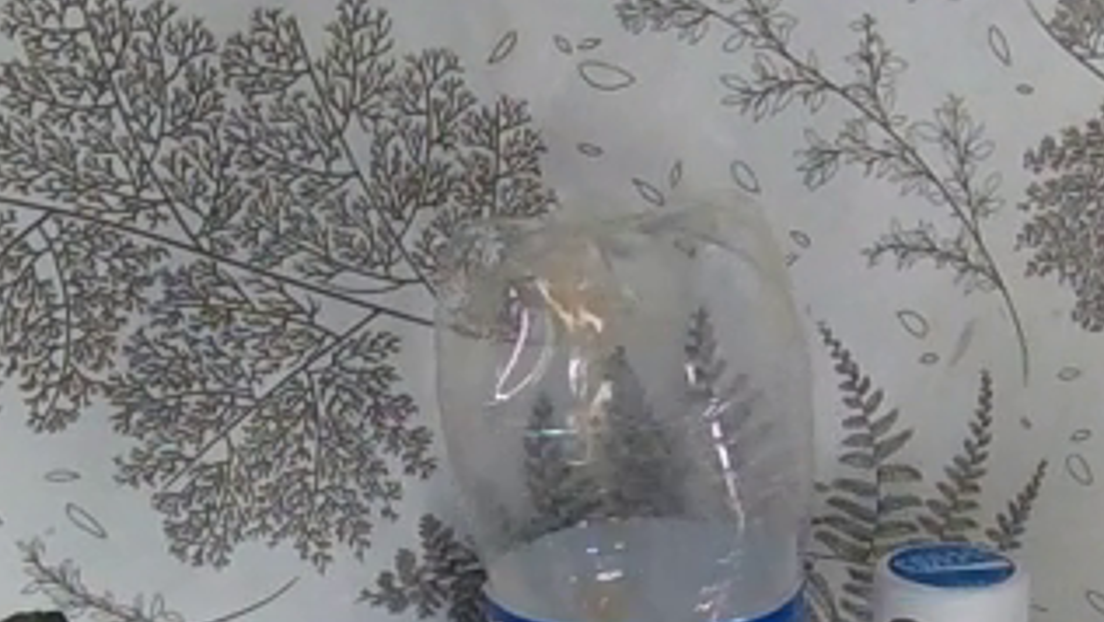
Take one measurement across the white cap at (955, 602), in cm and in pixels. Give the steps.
Real size ≈ 2.9 cm
Opposite edges: (873, 586), (1027, 616)
Apparent size = √((1027 − 873)² + (616 − 586)²) = 157 px
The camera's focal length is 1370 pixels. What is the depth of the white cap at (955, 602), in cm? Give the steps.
Distance = focal length × real size / apparent size = 1370 × 2.9 / 157 = 25.3 cm
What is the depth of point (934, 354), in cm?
29.5
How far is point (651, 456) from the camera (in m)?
0.281
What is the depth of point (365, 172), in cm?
25.1
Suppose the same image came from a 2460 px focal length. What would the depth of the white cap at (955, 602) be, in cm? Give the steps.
Distance = focal length × real size / apparent size = 2460 × 2.9 / 157 = 45.4 cm
